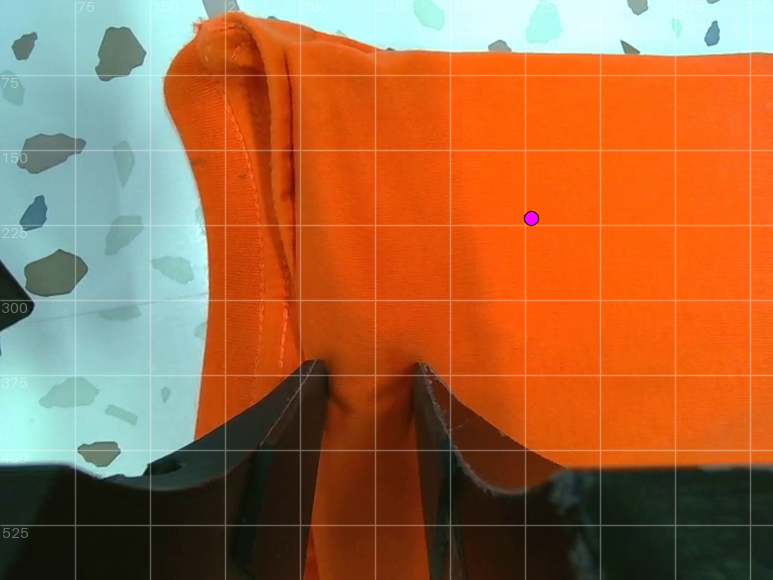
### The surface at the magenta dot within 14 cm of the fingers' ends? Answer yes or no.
yes

